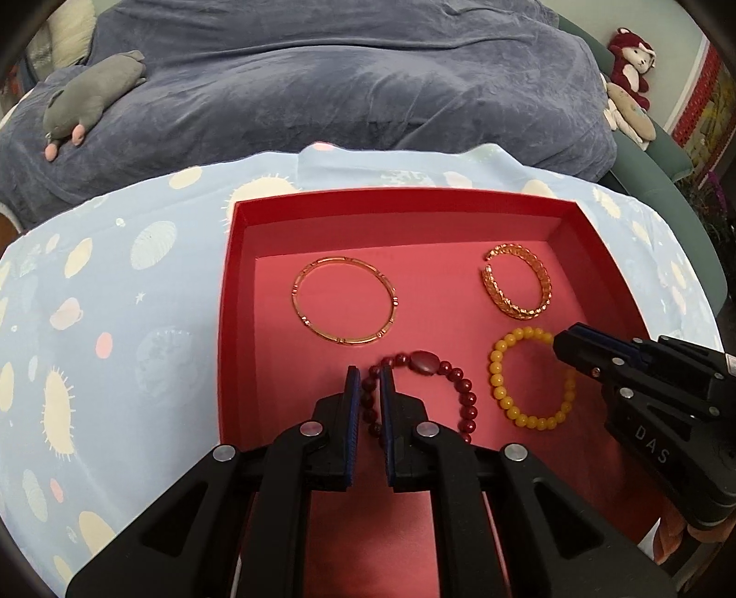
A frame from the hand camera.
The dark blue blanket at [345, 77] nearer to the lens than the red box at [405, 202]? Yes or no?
no

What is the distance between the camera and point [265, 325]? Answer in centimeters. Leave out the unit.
15.0

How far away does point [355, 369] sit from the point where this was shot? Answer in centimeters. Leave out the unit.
12.0

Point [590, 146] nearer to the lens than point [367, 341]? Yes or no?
no

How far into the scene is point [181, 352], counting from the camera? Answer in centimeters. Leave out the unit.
13.6

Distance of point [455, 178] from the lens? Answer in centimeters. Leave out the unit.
23.8

